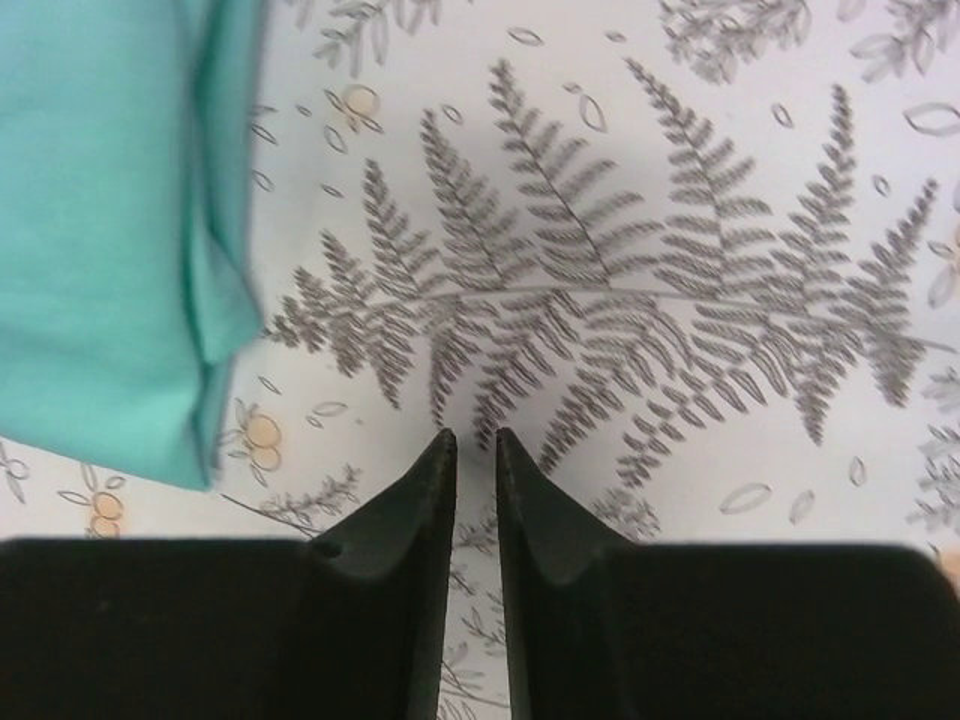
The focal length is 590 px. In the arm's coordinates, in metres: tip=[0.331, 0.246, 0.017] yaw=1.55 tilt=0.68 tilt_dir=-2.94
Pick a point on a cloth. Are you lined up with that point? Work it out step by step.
Cloth: pixel (128, 308)
Spot straight below the gripper: (478, 436)
Gap right in the picture: about -0.084 m
Gap up in the picture: about 0.034 m
Picture right, in the arm's axes = (cos(yaw), sin(yaw)) = (cos(1.55), sin(1.55)) = (0.021, 1.000)
Picture up, in the arm's axes = (-sin(yaw), cos(yaw)) = (-1.000, 0.021)
Move = gap right * picture right + gap up * picture up = -0.084 * (0.021, 1.000) + 0.034 * (-1.000, 0.021) = (-0.036, -0.083) m
Goal = tip + move = (0.331, 0.246) + (-0.036, -0.083) = (0.295, 0.163) m
Length of the move = sqrt((-0.036)^2 + (-0.083)^2) = 0.090 m
Lined up (within 0.02 m)? 0.090 >= 0.02, so no
